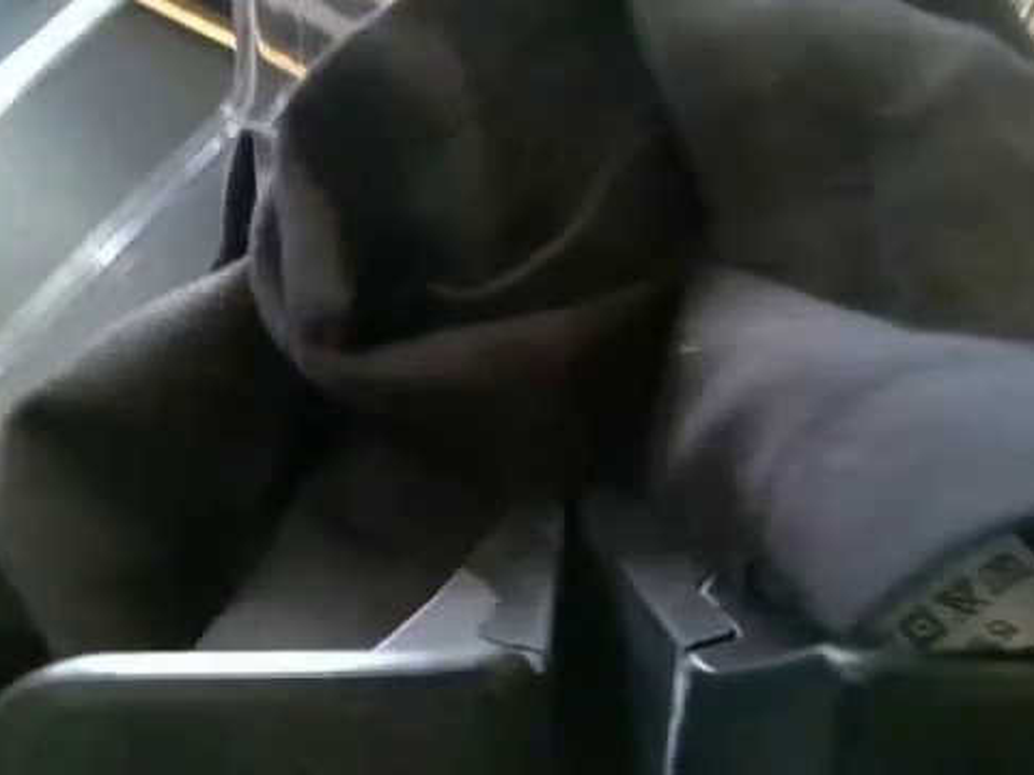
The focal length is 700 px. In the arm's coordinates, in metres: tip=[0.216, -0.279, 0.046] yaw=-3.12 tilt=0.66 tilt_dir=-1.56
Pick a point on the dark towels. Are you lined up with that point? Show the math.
Dark towels: pixel (451, 280)
Spot straight below the gripper: (551, 539)
Offset right in the image ≈ -0.019 m
Offset up in the image ≈ 0.033 m
Image right, in the arm's axes = (cos(yaw), sin(yaw)) = (cos(-3.12), sin(-3.12)) = (-1.000, -0.022)
Image up, in the arm's axes = (-sin(yaw), cos(yaw)) = (0.022, -1.000)
Move = offset right × image right + offset up × image up = -0.019 × (-1.000, -0.022) + 0.033 × (0.022, -1.000) = (0.020, -0.033) m
New position = tip + move = (0.216, -0.279) + (0.020, -0.033) = (0.236, -0.312) m
Distance to move = √(0.020² + (-0.033)²) = 0.039 m
Lined up (within 0.02 m)? 0.039 ≥ 0.02, so no
